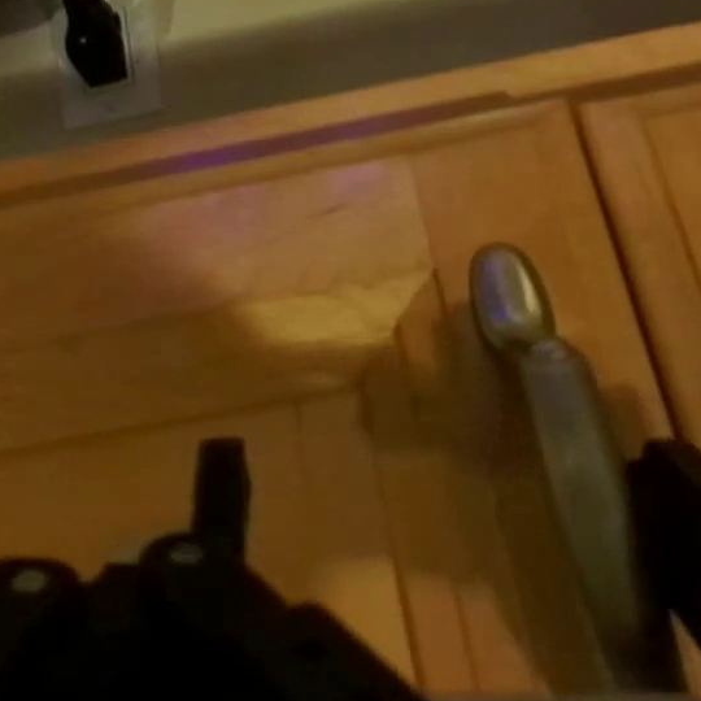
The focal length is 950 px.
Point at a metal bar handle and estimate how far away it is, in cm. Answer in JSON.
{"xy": [509, 296], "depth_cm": 18.5}
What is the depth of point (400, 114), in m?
0.212
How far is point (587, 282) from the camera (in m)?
0.194
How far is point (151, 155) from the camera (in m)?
0.217
